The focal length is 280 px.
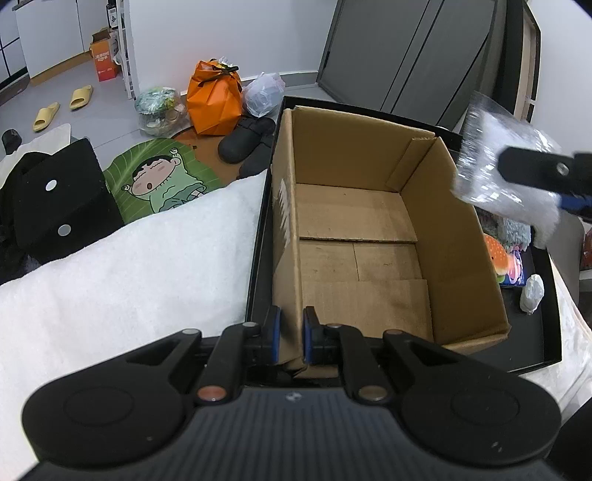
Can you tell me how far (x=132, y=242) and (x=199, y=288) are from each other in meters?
0.084

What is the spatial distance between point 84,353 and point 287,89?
55.43 inches

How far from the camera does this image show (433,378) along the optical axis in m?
0.060

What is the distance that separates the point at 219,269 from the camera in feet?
0.774

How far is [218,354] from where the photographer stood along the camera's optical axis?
0.255 feet

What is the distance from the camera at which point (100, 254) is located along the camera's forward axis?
8.62 inches

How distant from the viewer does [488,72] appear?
342mm

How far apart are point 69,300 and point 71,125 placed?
1.286 meters

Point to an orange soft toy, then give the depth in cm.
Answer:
(500, 259), 23.9 cm

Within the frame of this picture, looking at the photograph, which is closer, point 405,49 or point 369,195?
point 369,195

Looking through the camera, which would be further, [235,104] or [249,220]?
[235,104]

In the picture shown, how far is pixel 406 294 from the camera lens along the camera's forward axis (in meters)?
0.241

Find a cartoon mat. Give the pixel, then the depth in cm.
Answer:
(159, 181), 82.5 cm

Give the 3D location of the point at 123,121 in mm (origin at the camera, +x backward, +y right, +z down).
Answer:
(-950, -740, -547)

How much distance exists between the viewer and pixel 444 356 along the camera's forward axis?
0.073m

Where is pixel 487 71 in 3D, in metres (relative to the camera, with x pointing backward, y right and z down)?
(-0.338, 0.365, -0.329)

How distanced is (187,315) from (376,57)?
1.246 meters

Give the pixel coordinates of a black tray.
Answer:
(544, 315)

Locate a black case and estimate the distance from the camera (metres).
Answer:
(59, 200), 0.477 metres

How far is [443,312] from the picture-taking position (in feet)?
0.695

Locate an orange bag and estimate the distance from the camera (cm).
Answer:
(215, 100), 85.0 cm

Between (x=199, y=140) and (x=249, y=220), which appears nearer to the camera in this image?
(x=249, y=220)

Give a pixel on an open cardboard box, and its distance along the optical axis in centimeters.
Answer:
(370,237), 26.6 centimeters
